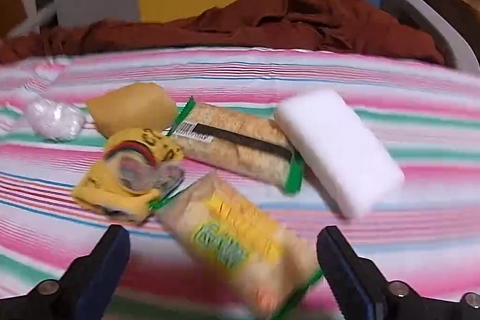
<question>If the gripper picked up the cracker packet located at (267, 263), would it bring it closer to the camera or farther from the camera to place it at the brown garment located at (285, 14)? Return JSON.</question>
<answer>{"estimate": "farther"}</answer>
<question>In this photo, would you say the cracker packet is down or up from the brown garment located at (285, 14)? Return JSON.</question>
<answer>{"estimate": "down"}</answer>
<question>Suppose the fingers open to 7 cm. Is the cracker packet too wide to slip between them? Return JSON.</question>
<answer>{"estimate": false}</answer>
